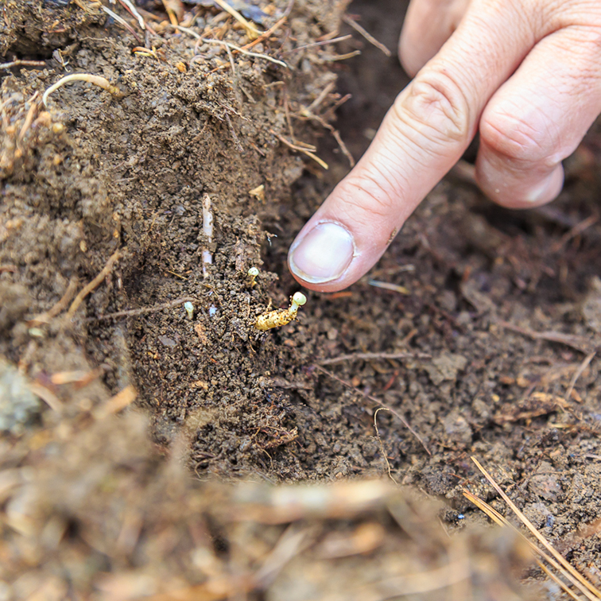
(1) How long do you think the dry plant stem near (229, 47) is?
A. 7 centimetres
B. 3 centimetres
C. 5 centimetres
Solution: B
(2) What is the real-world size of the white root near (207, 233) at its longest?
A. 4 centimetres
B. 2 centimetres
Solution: B
